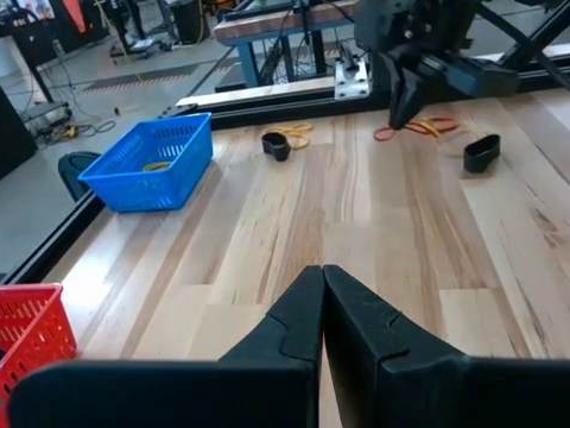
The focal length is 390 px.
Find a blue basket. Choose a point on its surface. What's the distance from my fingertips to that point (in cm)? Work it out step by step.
Where the fingertips would meet: at (325, 284), depth ~ 11.0 cm
Blue basket: at (164, 140), depth ~ 53.6 cm
Ahead = object depth - fingertip depth = 53.6 - 11.0 = 42.6 cm
Right of the fingertips ~ -18.5 cm
Down from the fingertips ~ -12.5 cm
Total distance = sqrt(ahead**2 + right**2 + down**2) = sqrt(42.6**2 + (-18.5)**2 + (-12.5)**2) = 48.1 cm
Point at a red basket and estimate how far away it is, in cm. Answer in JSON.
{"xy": [11, 319], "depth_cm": 29.0}
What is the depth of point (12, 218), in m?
2.390
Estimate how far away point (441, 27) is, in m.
0.335
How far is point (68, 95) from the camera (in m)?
4.256
